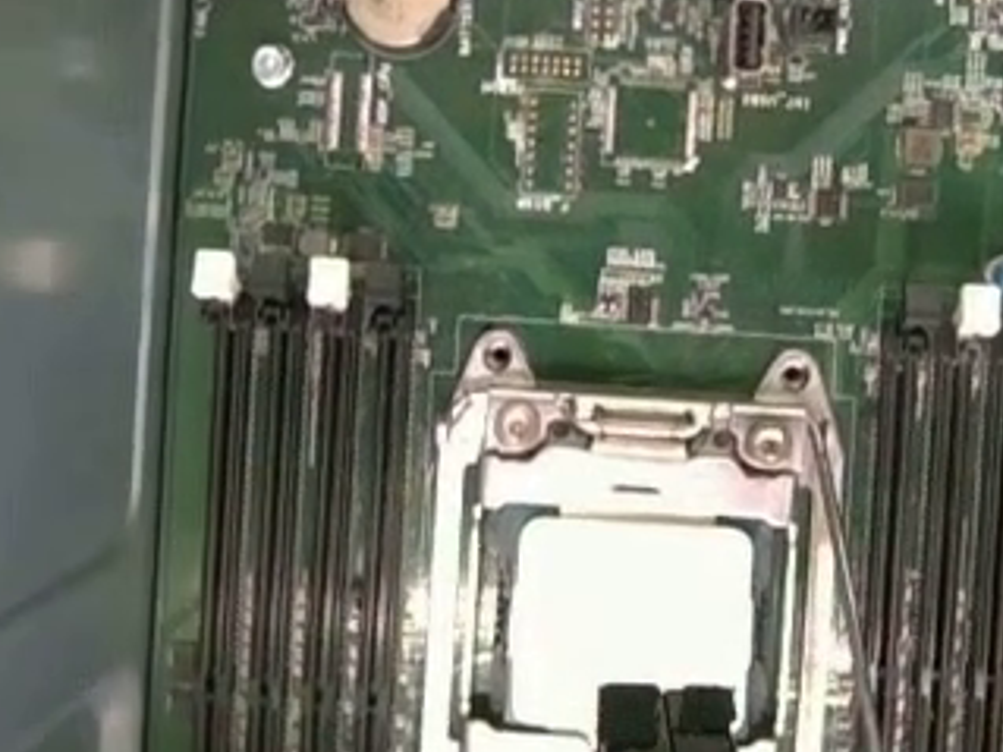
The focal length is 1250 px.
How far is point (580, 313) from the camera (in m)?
0.236
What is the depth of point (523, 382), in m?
0.235
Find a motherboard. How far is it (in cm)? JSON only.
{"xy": [941, 344], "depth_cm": 22.5}
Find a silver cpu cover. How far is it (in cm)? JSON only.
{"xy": [627, 533], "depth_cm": 22.7}
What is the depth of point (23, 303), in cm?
18.3
